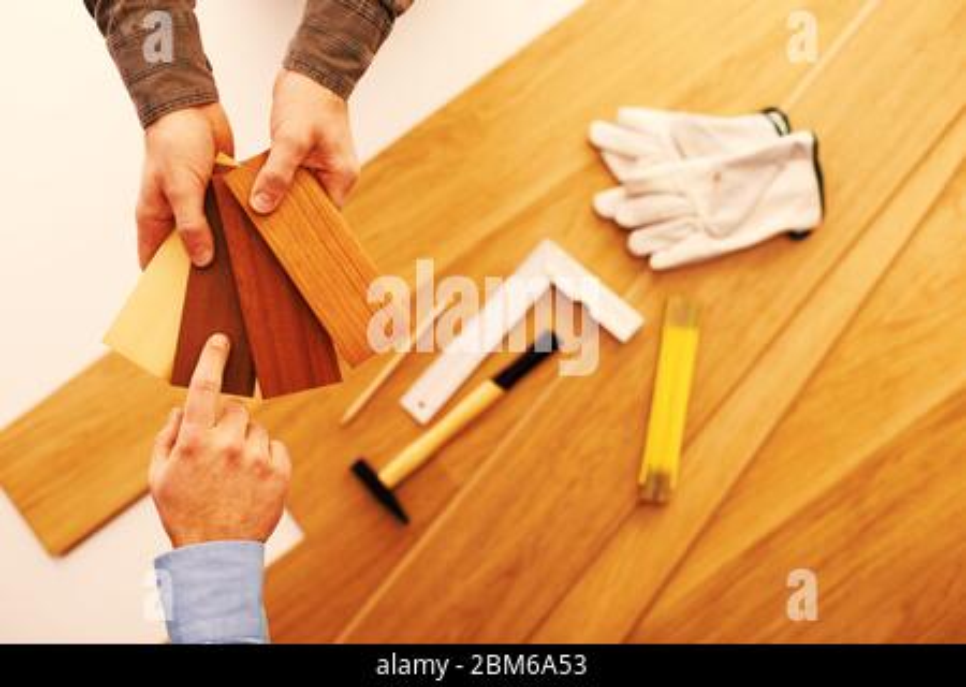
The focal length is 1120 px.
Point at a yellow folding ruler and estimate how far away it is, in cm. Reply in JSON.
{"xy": [670, 400], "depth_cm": 124.5}
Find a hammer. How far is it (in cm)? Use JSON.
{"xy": [449, 428], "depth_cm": 124.1}
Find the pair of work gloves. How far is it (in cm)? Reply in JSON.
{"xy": [707, 181], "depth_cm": 130.9}
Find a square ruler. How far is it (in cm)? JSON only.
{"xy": [509, 316], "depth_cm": 127.2}
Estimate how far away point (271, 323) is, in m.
1.005
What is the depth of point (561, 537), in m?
1.241
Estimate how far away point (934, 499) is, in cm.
124.9
